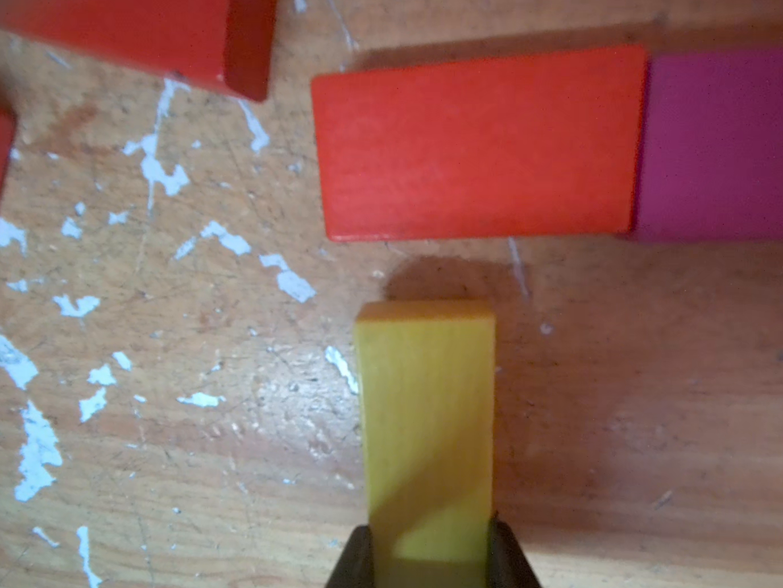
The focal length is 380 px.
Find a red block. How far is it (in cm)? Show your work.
Pixel: (494, 147)
Endpoints: (319, 167), (639, 137)
Size in the image = √((639 − 319)² + (167 − 137)²) = 321 px
Physical size ≈ 5.8 cm
Distance = focal length × physical size / size in the image = 380 × 5.8 / 321 = 6.9 cm
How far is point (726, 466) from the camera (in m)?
0.093
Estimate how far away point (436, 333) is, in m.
0.077
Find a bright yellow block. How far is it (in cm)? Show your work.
Pixel: (426, 346)
Endpoints: (367, 484), (491, 481)
Size in the image = √((491 − 367)² + (484 − 481)²) = 124 px
Physical size ≈ 2.7 cm
Distance = focal length × physical size / size in the image = 380 × 2.7 / 124 = 8.3 cm
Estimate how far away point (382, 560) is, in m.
0.089
